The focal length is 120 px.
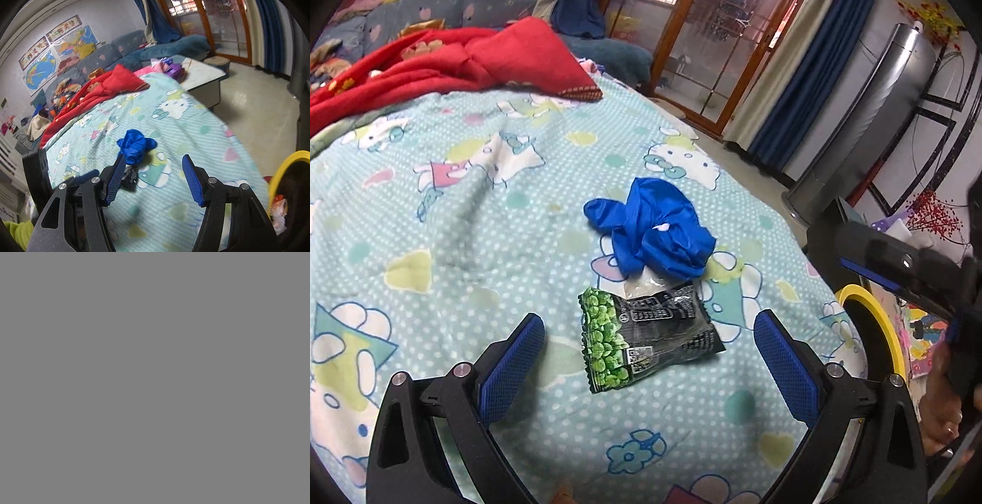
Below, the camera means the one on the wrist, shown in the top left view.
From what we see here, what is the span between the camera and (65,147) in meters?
0.373

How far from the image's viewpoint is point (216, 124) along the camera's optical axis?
0.207 metres

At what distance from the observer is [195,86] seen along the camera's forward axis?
58.8 cm

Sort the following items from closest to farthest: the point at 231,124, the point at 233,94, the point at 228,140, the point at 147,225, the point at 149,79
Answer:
the point at 147,225 → the point at 228,140 → the point at 149,79 → the point at 231,124 → the point at 233,94

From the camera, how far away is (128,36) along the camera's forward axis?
215.3cm

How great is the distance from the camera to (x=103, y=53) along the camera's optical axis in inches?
78.95

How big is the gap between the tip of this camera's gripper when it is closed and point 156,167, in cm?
8.0

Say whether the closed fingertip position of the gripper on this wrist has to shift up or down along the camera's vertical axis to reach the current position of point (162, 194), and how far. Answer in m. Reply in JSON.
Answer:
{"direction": "down", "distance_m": 0.067}

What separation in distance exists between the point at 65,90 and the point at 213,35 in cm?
280.5

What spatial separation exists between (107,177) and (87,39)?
305.8cm

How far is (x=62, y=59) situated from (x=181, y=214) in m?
2.972

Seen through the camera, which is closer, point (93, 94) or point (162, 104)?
point (162, 104)

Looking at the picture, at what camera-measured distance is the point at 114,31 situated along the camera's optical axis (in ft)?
6.937

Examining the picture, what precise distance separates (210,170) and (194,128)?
93 millimetres

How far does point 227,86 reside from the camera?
1103 millimetres

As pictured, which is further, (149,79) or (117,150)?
(149,79)

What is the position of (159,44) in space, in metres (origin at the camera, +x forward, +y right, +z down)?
(1.770, 0.100, -1.496)

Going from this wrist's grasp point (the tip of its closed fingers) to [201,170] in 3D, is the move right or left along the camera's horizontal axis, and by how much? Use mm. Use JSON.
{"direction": "right", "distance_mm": 38}

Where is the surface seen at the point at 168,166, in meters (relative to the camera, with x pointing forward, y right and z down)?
(0.194, 0.024, 0.067)

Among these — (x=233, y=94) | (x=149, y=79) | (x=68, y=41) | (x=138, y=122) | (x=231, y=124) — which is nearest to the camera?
(x=138, y=122)

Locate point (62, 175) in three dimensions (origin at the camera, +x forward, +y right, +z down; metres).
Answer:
(0.264, -0.281, 0.150)

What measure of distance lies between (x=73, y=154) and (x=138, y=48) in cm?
269.3

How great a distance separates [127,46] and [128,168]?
2.811 m

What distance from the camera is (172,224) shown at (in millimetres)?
123

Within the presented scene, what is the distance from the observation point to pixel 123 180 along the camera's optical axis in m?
0.184

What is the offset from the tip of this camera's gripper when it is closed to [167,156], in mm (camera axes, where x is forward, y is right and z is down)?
(78, 22, 15)

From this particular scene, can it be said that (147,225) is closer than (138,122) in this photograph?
Yes
